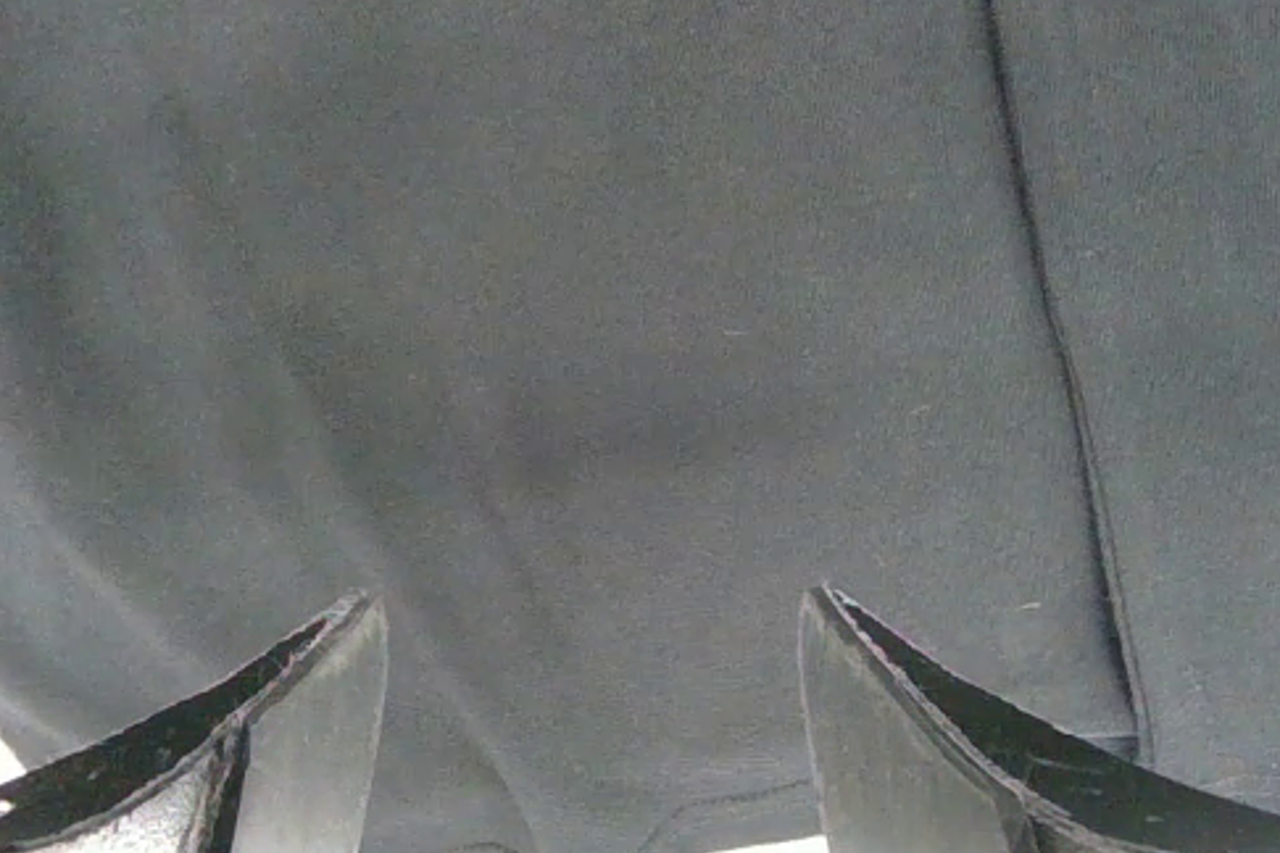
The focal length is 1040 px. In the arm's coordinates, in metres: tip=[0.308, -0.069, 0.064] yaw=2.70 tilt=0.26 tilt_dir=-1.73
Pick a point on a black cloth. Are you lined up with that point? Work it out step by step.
Black cloth: at (580, 256)
Going straight down, the gripper lands at: (612, 411)
Offset right in the image ≈ -0.005 m
Offset up in the image ≈ 0.032 m
Image right, in the arm's axes = (cos(yaw), sin(yaw)) = (cos(2.70), sin(2.70)) = (-0.904, 0.427)
Image up, in the arm's axes = (-sin(yaw), cos(yaw)) = (-0.427, -0.904)
Move = offset right * image right + offset up * image up = -0.005 * (-0.904, 0.427) + 0.032 * (-0.427, -0.904) = (-0.009, -0.031) m
New position = tip + move = (0.308, -0.069) + (-0.009, -0.031) = (0.299, -0.100) m
Length of the move = sqrt((-0.009)^2 + (-0.031)^2) = 0.032 m
Lined up (within 0.02 m)? 0.032 >= 0.02, so no
